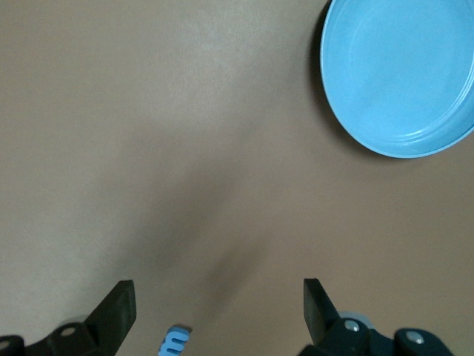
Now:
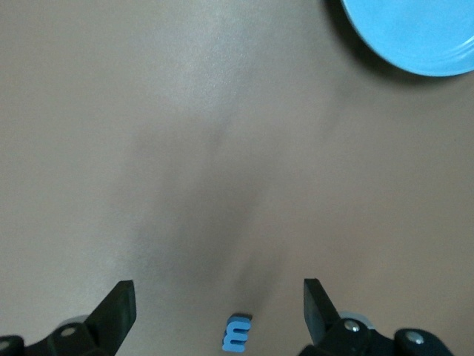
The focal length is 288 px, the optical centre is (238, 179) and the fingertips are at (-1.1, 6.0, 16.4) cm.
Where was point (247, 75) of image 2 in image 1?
[231, 118]
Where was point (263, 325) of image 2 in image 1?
[203, 337]
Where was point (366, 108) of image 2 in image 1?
[327, 167]
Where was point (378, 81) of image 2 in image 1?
[341, 146]
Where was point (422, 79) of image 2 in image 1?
[376, 154]
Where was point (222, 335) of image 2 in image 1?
[161, 342]
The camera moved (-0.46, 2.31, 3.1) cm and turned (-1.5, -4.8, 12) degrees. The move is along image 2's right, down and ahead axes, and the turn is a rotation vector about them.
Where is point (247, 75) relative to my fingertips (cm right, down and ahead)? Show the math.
Match in image 1: (231, 118)
Lens distortion: small
With the camera's turn undone = (231, 118) rotated by (1.5, 4.8, -12) degrees = (242, 110)
Shift in y = 110 - 75 = 35 px
Pixels from centre = 110 - 179 = -69 px
Depth = (focal length × move down - pixels from centre × move ahead) / shift = (288 × 2.31 - (-69) × 3.1) / 35 = (665.28 - (-213.9)) / 35 = 879.18 / 35 = 25.1 cm
Right of the camera = (x - centre x) × depth / focal length = (247 - 238) × 25.1 / 288 = 0.8 cm
Down from the camera = (y - centre y) × depth / focal length = (75 - 179) × 25.1 / 288 = -9.1 cm
Offset = (right, down, depth) - fingertips = (0.8, -9.1, 25.1) - (-1.1, 6.0, 16.4) = (1.9, -15.1, 8.7) cm
Between the fingers? no
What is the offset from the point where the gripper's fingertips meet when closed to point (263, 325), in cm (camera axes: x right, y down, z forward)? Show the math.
Match in image 1: (203, 337)
Lens distortion: small
With the camera's turn undone = (203, 337) rotated by (1.5, 4.8, -12) degrees = (260, 328)
Shift in x = 260 - 263 = -3 px, too small to triangulate
Depth by eye ≈ 30.3 cm
Right of the camera ≈ 2.6 cm
Down from the camera ≈ 15.6 cm
Offset = (right, down, depth) - fingertips = (2.6, 15.6, 30.3) - (-1.1, 6.0, 16.4) = (3.7, 9.6, 13.9) cm
Between the fingers? no
